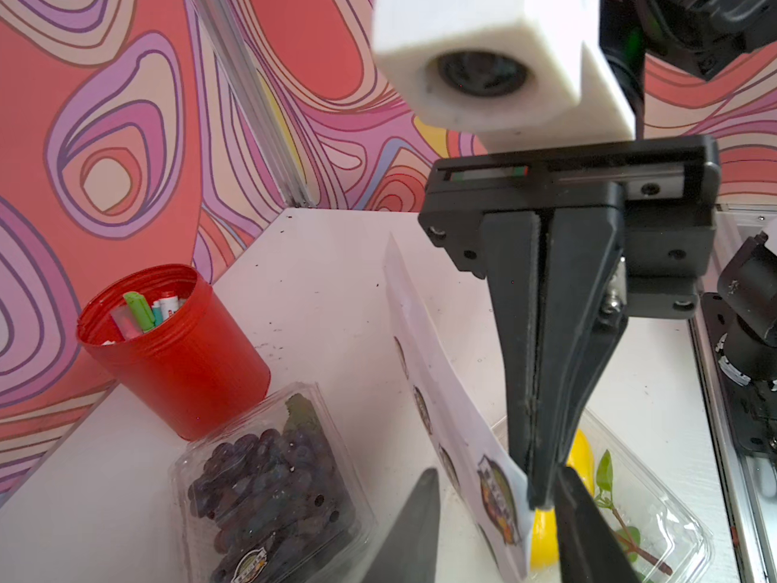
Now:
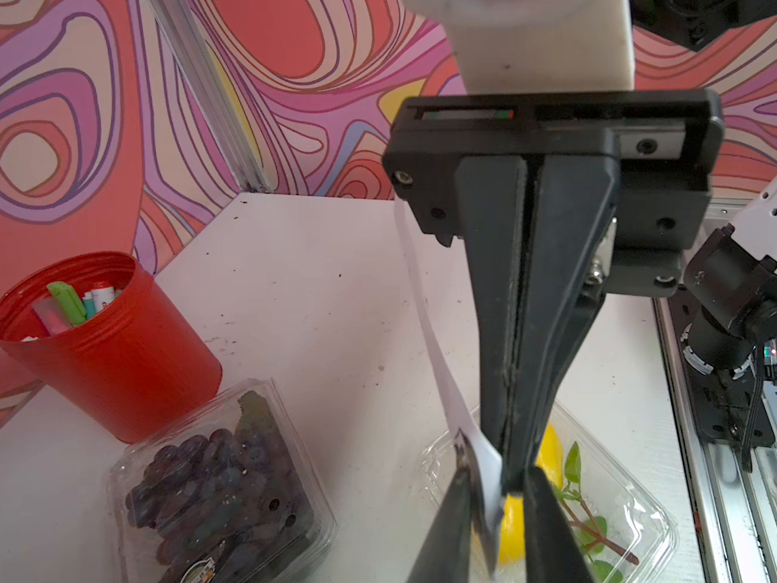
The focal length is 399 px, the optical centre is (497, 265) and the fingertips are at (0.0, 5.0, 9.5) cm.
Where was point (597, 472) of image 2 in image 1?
[629, 481]
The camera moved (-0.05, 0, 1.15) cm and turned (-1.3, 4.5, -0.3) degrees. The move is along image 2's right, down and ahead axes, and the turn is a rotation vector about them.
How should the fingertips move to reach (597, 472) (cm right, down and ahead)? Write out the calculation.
Same point in image 1: (629, 481)
Lens distortion: small
Without the rotation = (629, 481) rotated by (1.3, -4.5, 0.3) degrees = (593, 465)
Disparity in y = 465 - 472 = -7 px, too small to triangulate
Depth by eye ≈ 32.1 cm
Right of the camera ≈ 8.0 cm
Down from the camera ≈ 15.7 cm
Offset = (right, down, depth) - fingertips = (8.0, 15.7, 32.1) - (0.0, 5.0, 9.5) = (8.0, 10.7, 22.6) cm
If I closed now, would that point be between the fingertips? no
